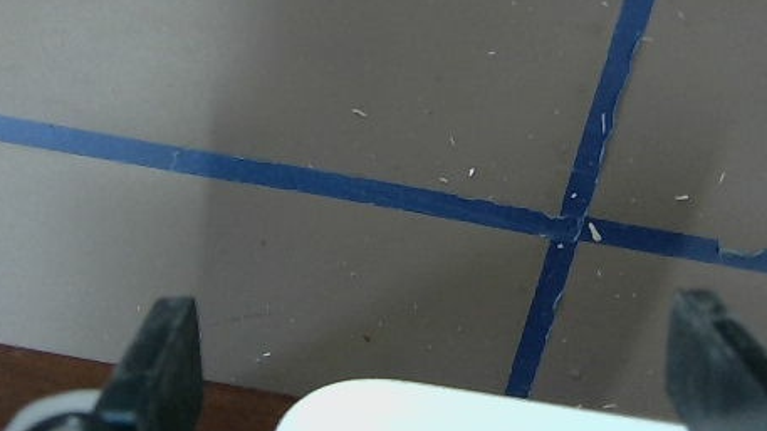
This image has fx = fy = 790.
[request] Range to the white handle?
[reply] ~170 millimeters.
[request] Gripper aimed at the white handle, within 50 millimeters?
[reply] Yes.
